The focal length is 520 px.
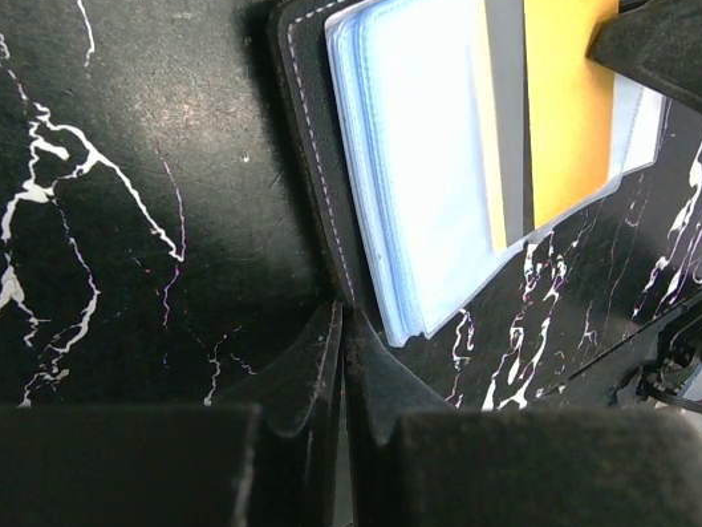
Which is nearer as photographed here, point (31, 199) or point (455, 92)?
point (31, 199)

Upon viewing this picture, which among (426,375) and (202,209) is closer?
(202,209)

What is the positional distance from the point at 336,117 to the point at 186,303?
5.4 cm

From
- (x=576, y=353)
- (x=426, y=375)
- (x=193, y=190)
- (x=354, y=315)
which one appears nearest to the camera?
(x=193, y=190)

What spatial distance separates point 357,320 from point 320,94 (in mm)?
55

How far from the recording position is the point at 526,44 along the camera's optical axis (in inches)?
5.26

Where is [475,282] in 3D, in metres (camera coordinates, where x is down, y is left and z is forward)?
(0.006, -0.040, 0.168)

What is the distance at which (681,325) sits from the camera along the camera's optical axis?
375 millimetres

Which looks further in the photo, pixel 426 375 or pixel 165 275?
pixel 426 375

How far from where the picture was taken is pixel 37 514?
0.030 meters

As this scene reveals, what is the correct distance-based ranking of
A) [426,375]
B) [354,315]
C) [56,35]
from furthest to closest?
[426,375], [354,315], [56,35]

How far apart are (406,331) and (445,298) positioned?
0.054 feet

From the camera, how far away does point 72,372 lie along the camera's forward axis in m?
0.111

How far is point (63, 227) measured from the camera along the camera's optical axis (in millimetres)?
97

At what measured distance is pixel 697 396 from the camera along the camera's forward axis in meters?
0.476

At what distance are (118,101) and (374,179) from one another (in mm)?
58

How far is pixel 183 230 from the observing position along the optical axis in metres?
0.112

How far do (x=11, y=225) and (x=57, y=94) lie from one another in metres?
0.025

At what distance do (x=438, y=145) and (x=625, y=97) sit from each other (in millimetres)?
82

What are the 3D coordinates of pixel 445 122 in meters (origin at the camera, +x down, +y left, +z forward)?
(-0.035, -0.023, 0.128)

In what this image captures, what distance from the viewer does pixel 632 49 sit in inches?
5.53

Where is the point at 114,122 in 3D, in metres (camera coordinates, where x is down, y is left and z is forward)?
(-0.026, 0.043, 0.094)

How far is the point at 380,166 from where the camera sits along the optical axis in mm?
122
